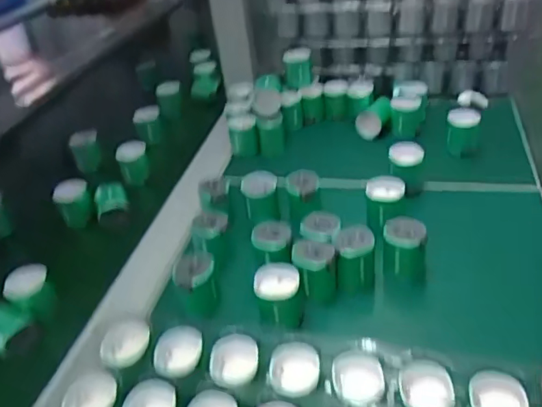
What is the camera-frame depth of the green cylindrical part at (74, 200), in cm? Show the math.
Edge pixels: (73, 178), (73, 228)
Real size across the line of sight: about 4.8 cm
Size in the image = 228 - 178 = 50 px
Focal length: about 540 px
Distance = focal length * real size / size in the image = 540 * 4.8 / 50 = 51.8 cm
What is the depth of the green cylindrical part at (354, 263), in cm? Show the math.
Edge pixels: (351, 225), (359, 292)
Real size across the line of sight: about 4.9 cm
Size in the image = sqrt((359 - 351)^2 + (292 - 225)^2) = 67 px
Distance = focal length * real size / size in the image = 540 * 4.9 / 67 = 39.5 cm
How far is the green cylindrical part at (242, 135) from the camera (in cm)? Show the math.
Edge pixels: (241, 114), (246, 157)
Real size across the line of sight: about 4.6 cm
Size in the image = sqrt((246 - 241)^2 + (157 - 114)^2) = 43 px
Distance = focal length * real size / size in the image = 540 * 4.6 / 43 = 57.8 cm
